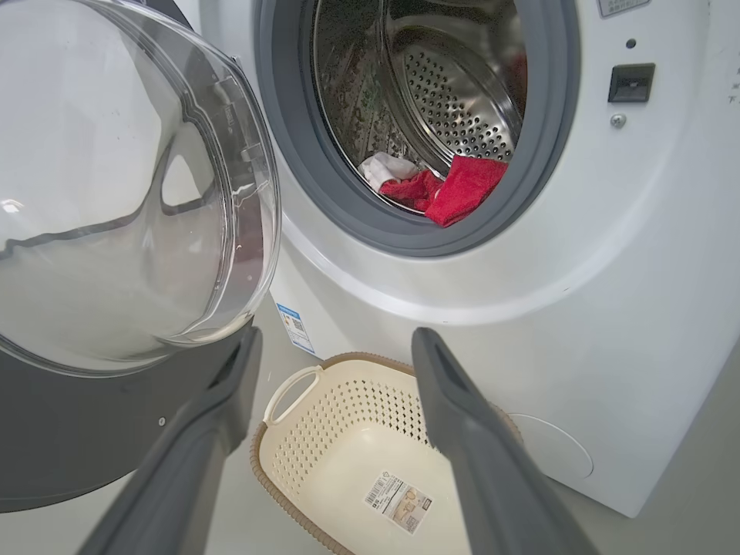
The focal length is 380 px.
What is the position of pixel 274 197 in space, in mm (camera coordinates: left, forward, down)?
(94, 368, -78)

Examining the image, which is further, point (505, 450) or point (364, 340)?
point (364, 340)

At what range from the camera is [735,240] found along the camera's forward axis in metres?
0.25

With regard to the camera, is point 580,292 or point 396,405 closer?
point 580,292

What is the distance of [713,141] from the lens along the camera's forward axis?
0.23 meters

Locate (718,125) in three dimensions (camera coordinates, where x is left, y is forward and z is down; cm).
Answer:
(-18.8, 22.4, -8.2)

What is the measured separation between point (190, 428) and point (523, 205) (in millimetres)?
330

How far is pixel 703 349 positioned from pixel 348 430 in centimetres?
46.1

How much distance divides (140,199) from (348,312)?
35.4cm

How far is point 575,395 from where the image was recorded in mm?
386

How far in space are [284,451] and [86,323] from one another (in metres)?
0.36

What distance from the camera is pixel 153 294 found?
267mm

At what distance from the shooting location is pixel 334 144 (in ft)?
1.77

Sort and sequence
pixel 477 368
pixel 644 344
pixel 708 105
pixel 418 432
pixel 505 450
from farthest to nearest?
1. pixel 418 432
2. pixel 477 368
3. pixel 644 344
4. pixel 708 105
5. pixel 505 450

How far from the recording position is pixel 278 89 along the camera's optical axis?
44.9cm

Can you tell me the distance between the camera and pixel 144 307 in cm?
26.2

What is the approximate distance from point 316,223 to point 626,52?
36.3cm

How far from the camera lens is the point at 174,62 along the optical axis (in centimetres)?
27.8

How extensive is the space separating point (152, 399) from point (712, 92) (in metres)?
0.43

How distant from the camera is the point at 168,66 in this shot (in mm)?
273

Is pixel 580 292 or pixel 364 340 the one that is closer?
pixel 580 292

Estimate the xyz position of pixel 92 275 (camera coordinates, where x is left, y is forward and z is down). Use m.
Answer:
(0.180, 0.225, -0.002)

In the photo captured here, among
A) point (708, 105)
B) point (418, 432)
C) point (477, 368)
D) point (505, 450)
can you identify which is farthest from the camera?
point (418, 432)
